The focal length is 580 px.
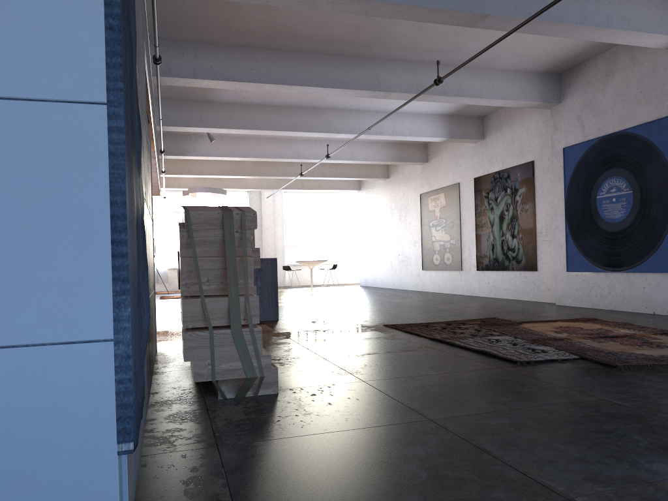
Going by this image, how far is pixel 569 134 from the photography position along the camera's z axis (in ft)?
31.9

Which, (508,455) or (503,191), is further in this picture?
(503,191)

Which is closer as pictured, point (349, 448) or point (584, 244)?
point (349, 448)

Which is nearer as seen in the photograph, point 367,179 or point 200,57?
point 200,57

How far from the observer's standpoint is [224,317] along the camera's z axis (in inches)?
140

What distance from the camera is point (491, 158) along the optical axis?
491 inches

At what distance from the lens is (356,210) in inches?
948

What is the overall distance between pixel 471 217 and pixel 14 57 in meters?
12.2

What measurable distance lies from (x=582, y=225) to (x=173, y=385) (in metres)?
7.42

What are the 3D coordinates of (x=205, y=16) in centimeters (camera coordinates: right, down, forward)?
(-191, -307, 719)

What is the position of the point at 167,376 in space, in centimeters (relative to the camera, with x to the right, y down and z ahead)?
(-150, 89, 455)

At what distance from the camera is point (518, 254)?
1158 cm

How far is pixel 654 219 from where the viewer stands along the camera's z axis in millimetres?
8041

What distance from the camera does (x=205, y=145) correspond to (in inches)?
539

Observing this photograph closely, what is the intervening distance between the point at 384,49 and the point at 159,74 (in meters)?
3.23

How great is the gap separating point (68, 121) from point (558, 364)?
3.93m

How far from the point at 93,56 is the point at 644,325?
672cm

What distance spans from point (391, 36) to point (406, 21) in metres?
0.49

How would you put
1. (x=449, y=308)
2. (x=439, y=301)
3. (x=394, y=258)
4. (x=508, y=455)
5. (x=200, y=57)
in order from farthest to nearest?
(x=394, y=258) > (x=439, y=301) > (x=449, y=308) > (x=200, y=57) > (x=508, y=455)

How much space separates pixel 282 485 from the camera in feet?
7.27

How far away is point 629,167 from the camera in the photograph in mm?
8460

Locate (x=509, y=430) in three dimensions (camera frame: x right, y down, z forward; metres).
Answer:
(0.74, 0.82, 2.83)

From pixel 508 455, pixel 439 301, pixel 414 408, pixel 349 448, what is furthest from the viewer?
pixel 439 301
